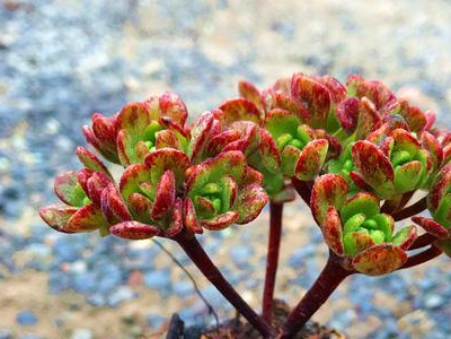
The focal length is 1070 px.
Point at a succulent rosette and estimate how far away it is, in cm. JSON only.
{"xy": [359, 227], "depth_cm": 22.2}
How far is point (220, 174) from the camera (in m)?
0.228
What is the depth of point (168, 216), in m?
0.221
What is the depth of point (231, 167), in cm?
22.8
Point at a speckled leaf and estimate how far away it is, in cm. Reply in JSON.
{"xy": [215, 171], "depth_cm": 22.7}
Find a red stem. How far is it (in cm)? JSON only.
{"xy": [272, 259], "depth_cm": 28.3}
